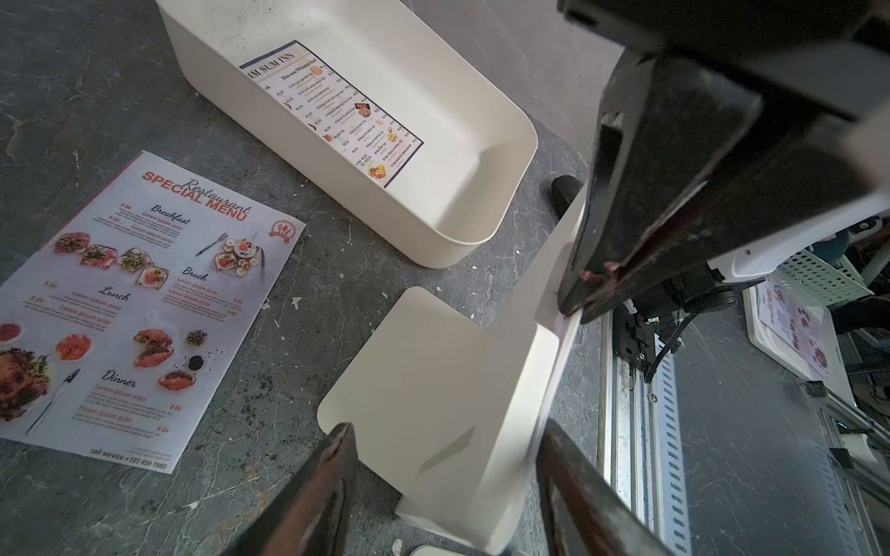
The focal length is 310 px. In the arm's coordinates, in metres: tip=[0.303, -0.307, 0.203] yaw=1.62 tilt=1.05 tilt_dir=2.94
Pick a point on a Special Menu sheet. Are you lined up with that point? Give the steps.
Special Menu sheet: at (131, 306)
Where the gripper would land, going straight down: (350, 453)
Error right in the image ≈ -0.168 m
Error up in the image ≈ 0.085 m
Image right, in the arm's axes = (cos(yaw), sin(yaw)) = (cos(1.62), sin(1.62)) = (-0.049, 0.999)
Image up, in the arm's axes = (-sin(yaw), cos(yaw)) = (-0.999, -0.049)
Move = error right * image right + error up * image up = -0.168 * (-0.049, 0.999) + 0.085 * (-0.999, -0.049) = (-0.077, -0.172) m
Target = tip + move = (0.303, -0.307) + (-0.077, -0.172) = (0.226, -0.479) m
Length of the move = sqrt((-0.077)^2 + (-0.172)^2) = 0.188 m
Lined up (within 0.02 m)? 0.188 >= 0.02, so no
